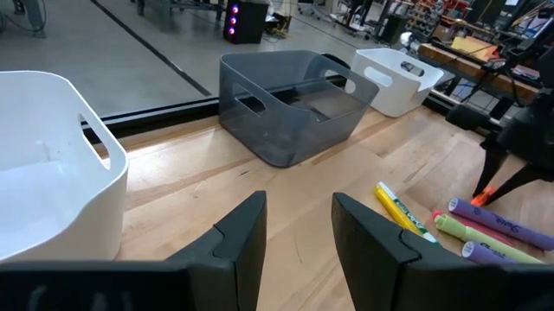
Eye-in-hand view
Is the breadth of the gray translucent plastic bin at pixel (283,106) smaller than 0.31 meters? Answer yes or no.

yes

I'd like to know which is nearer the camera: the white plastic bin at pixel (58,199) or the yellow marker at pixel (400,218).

the white plastic bin

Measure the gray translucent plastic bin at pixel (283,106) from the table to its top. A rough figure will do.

0.08 meters

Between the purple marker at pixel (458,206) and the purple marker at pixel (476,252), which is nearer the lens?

the purple marker at pixel (476,252)

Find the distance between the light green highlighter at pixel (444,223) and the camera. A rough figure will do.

0.30 meters

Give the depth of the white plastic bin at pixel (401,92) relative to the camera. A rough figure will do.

0.49 meters

